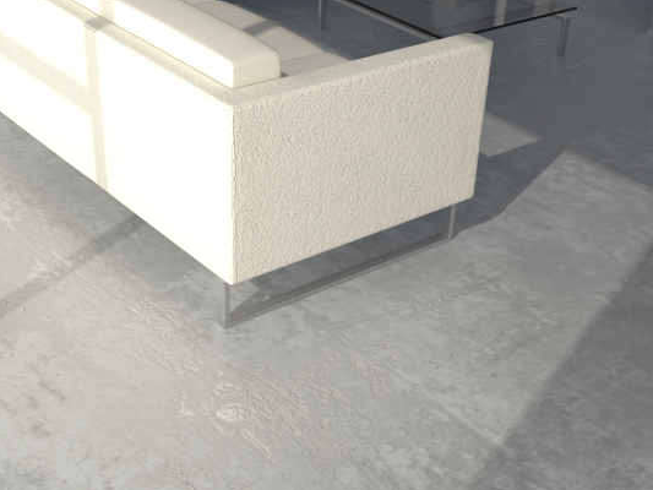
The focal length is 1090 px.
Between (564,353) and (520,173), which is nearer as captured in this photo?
(564,353)

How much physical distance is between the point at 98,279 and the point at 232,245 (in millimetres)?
510

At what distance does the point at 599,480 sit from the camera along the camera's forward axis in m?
2.20

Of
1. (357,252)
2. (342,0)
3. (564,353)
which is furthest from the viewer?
(342,0)

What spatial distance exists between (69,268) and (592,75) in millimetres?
2322

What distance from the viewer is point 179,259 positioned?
291cm

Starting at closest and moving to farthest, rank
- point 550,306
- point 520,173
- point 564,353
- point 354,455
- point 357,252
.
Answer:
point 354,455 → point 564,353 → point 550,306 → point 357,252 → point 520,173

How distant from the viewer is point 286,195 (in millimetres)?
2502

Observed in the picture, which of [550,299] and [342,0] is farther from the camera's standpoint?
[342,0]

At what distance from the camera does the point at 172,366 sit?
2.49 meters

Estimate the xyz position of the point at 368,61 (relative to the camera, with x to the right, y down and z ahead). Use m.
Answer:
(0.10, -0.42, 2.57)

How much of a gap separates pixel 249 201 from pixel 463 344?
2.07ft

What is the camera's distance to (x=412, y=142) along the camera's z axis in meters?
2.71

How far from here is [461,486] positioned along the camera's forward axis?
217 centimetres

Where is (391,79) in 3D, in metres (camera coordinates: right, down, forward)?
(0.15, -0.38, 2.56)

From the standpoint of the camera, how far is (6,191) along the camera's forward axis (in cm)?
320

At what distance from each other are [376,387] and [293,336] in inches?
10.8

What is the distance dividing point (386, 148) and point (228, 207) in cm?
46

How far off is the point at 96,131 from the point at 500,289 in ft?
3.68

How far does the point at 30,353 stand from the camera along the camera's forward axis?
2.51 meters

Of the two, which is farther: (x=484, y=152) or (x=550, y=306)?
(x=484, y=152)

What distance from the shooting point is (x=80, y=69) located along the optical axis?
9.17 ft

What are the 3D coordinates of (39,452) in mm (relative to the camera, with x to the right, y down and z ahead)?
(-586, 425, 2215)
